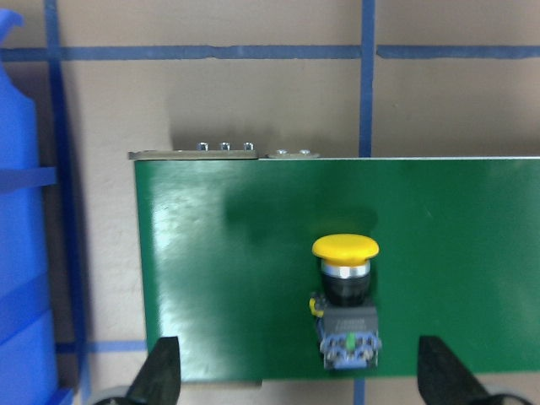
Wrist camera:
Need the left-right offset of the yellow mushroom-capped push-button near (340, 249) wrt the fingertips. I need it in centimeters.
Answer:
right by 3.2 centimeters
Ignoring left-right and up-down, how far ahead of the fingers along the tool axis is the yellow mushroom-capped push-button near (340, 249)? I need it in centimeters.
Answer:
9.7 centimeters
